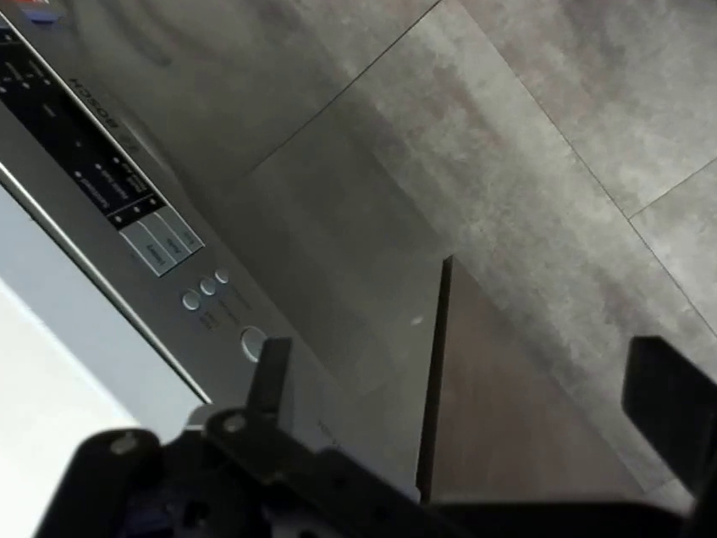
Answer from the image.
(1) How much is the distance from the spot at (558, 518) to the spot at (626, 184) (inches)? Leave out the unit.
Solution: 39.7
(2) How much is the distance from the spot at (368, 55) to the spot at (250, 458) (inches)? Leave out the unit.
Solution: 39.6
(3) How much is the distance from the spot at (469, 83) to the spot at (311, 474) (inches)? Leave out the unit.
Solution: 39.2
(4) Along the viewing direction, how far away is the spot at (311, 474) (inches)? Leave out the unit.
Solution: 3.6
